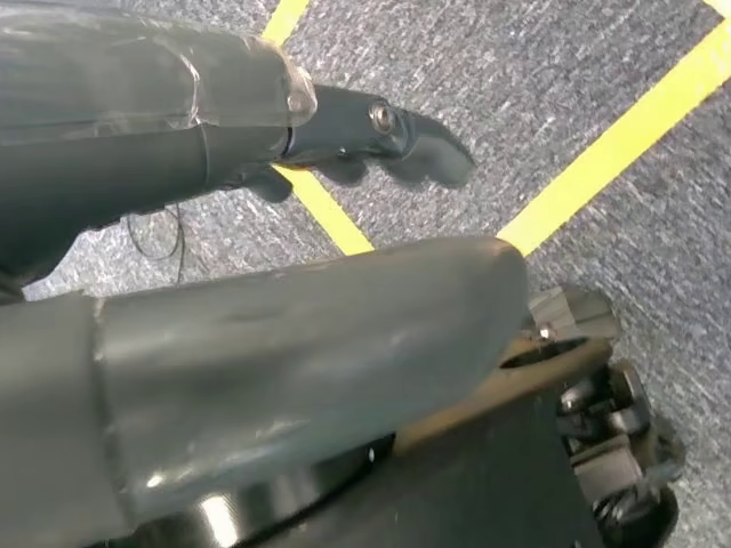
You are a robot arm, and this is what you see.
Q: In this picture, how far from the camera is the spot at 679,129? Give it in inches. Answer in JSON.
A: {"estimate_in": 21.1}
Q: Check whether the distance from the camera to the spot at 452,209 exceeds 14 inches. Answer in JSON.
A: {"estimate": true}
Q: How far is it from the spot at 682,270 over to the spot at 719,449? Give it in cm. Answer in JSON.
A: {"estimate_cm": 20.7}
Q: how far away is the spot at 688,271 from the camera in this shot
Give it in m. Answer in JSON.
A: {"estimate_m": 0.548}
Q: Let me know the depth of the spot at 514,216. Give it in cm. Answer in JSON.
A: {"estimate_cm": 62.5}
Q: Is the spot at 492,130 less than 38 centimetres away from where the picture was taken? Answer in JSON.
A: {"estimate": false}
